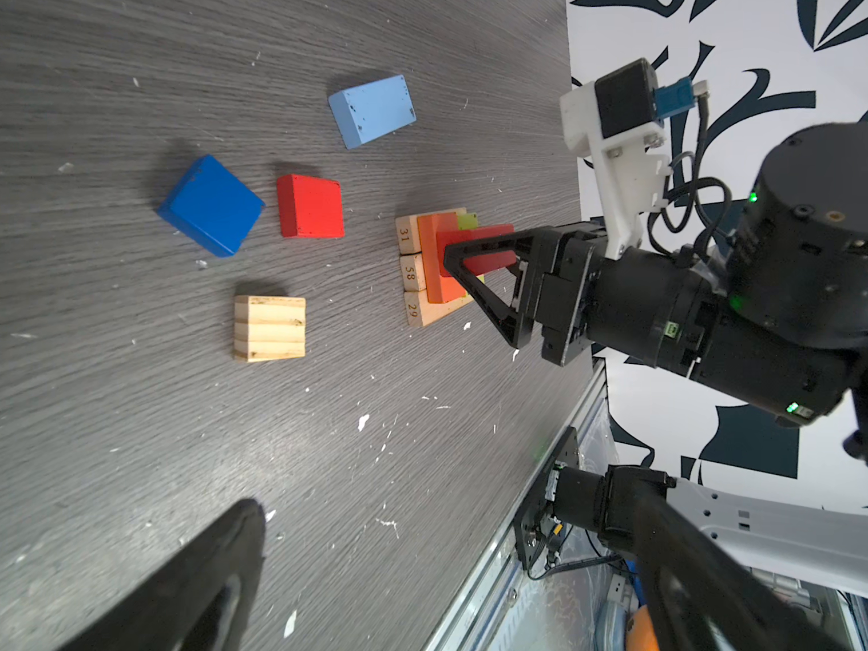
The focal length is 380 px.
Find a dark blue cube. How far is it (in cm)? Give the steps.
Location: (211, 207)
Edges: (191, 238), (236, 177)
Span in the image = sqrt((236 - 191)^2 + (238 - 177)^2) = 76 px
Actual span ≈ 3.1 cm
Distance = focal length * actual span / span in the image = 380 * 3.1 / 76 = 15.5 cm
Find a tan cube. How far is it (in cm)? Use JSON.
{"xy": [269, 319], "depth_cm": 18.5}
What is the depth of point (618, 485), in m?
0.45
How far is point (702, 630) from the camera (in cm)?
7.7
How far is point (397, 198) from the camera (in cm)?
27.8
